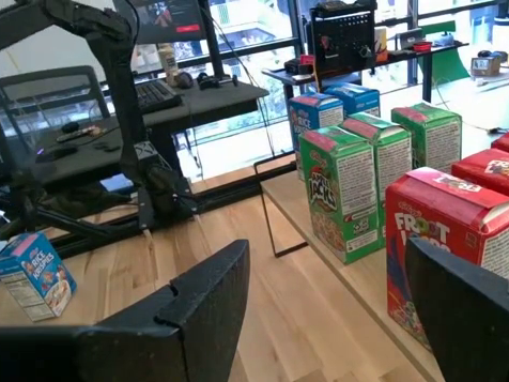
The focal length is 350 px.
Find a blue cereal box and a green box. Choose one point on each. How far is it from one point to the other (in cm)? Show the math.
Blue cereal box: pixel (29, 268), depth ≈ 51.6 cm
Green box: pixel (385, 134), depth ≈ 31.3 cm
Difference in the image plane ≈ 51.1 cm
Depth difference = 51.6 - 31.3 = 20.3 cm
Total distance = √(difference in the image plane² + depth difference²) = √(51.1² + 20.3²) = 55.0 cm
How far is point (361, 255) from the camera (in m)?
0.35
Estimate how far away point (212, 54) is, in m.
1.32
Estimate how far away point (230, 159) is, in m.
3.21
